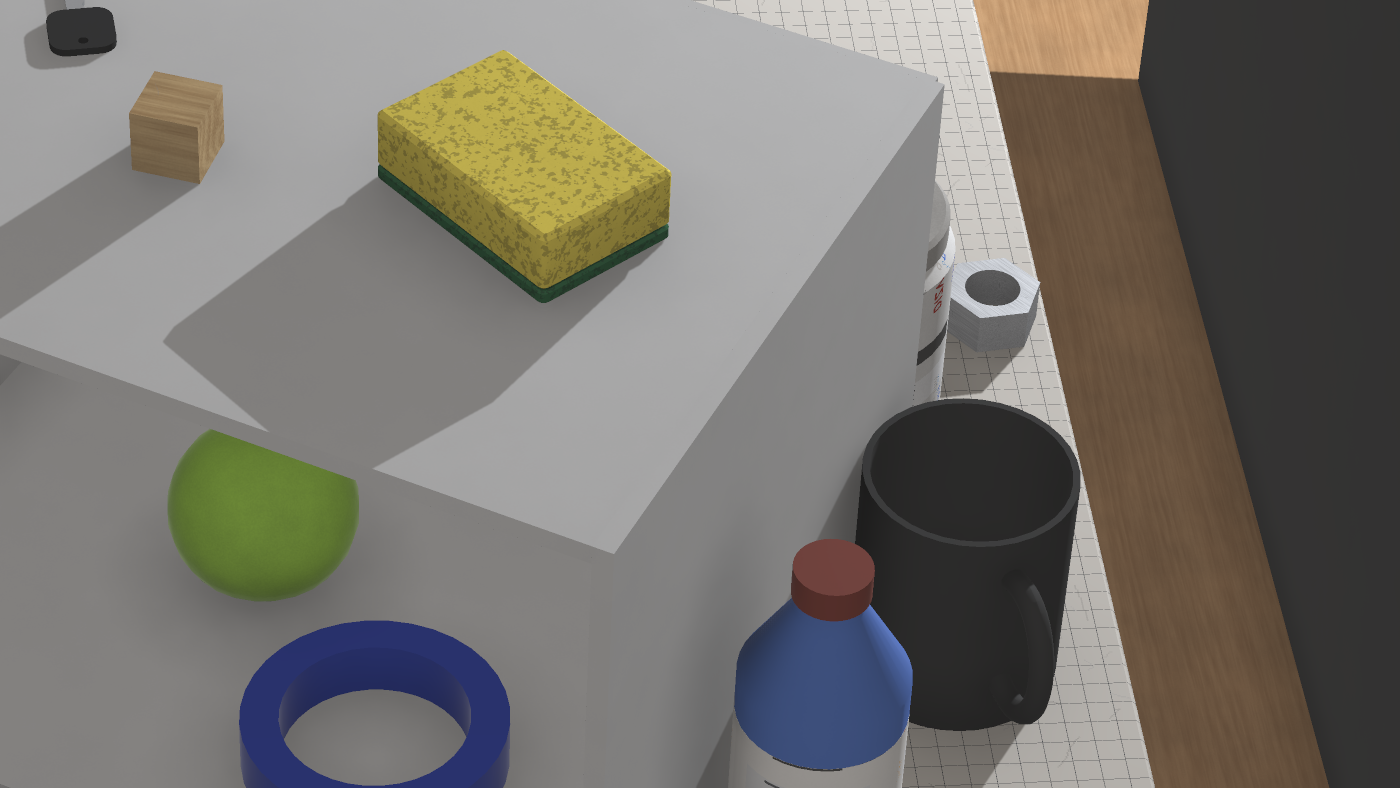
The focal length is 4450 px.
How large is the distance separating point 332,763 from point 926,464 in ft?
0.892

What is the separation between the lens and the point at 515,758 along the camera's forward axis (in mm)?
1775

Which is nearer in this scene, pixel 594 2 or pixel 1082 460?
pixel 594 2

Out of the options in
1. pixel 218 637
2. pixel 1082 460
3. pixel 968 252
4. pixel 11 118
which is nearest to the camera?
pixel 11 118

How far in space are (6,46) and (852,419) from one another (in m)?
0.360

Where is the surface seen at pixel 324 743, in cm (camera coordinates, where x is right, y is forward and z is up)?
(-15.0, 177.7, -14.0)

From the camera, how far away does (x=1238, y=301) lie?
291.4 centimetres

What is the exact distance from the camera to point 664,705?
1.633 metres

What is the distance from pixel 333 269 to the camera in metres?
1.624

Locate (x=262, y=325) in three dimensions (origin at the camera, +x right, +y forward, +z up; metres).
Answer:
(-0.157, 1.599, 0.025)

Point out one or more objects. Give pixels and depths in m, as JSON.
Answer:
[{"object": "key", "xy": [81, 30], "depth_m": 1.720}, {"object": "sponge", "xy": [524, 175], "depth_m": 1.619}]

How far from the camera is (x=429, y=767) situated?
1769 mm

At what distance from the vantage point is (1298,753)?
272.4 cm

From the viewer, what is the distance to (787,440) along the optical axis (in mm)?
1674

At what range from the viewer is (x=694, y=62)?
5.664 feet

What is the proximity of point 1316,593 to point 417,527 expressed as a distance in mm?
985

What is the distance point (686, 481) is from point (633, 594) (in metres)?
0.046

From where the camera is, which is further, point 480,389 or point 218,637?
point 218,637
